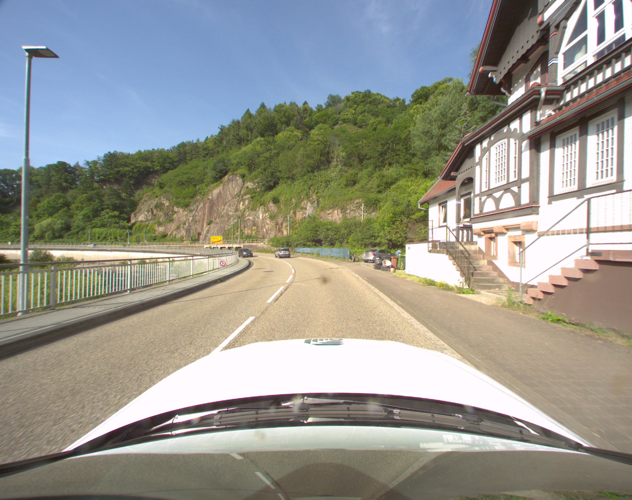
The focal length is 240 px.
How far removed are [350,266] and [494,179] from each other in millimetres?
12193

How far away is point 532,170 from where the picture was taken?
21.0 ft

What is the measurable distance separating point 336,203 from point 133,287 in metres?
51.1

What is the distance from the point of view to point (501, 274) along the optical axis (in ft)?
25.3

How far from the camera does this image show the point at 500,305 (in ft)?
18.6

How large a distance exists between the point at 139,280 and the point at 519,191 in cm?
1315

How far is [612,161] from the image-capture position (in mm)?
4818

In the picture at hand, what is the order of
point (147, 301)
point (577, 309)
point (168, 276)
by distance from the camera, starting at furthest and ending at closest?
1. point (168, 276)
2. point (147, 301)
3. point (577, 309)

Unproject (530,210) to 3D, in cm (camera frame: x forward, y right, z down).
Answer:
(640, 569, -103)

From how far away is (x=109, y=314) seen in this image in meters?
5.94

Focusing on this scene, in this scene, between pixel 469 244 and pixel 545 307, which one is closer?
pixel 545 307

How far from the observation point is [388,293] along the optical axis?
748cm

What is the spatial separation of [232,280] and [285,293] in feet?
21.2

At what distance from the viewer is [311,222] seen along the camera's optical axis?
4452 centimetres

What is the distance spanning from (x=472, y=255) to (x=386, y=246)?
65.0 ft

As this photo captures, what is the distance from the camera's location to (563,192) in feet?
18.9

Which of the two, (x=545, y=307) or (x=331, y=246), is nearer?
(x=545, y=307)

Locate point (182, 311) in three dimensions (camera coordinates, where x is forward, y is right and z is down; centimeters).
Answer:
(638, -371, 168)

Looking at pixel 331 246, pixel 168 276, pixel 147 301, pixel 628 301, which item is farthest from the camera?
pixel 331 246

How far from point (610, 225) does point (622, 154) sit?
1358 mm

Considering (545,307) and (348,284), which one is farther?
(348,284)

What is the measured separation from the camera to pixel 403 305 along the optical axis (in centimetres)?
594

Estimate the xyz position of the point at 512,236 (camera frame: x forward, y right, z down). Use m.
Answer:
(7.28, 5.92, -0.36)
